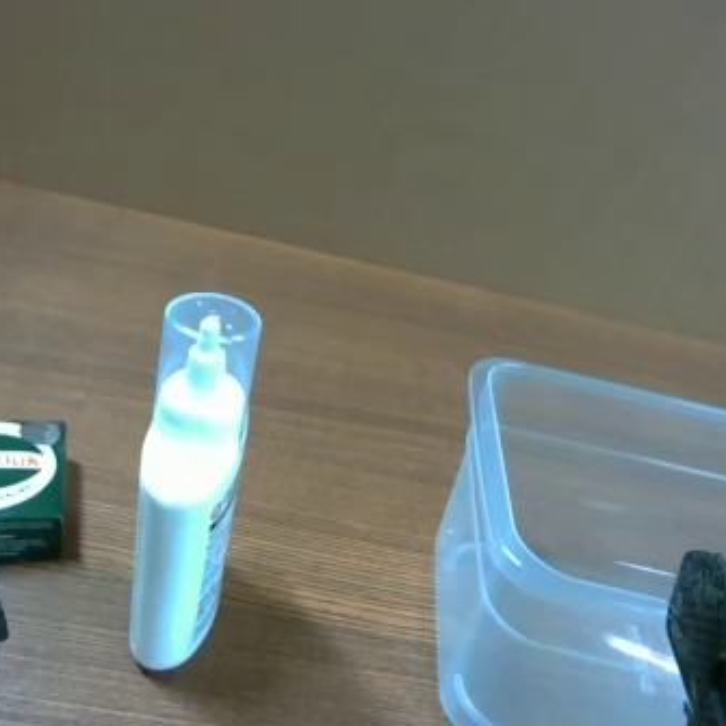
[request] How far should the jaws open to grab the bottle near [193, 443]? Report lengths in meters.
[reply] About 0.029 meters
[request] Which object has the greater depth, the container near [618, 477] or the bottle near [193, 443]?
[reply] The container
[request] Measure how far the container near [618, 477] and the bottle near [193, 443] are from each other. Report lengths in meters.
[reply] About 0.213 meters
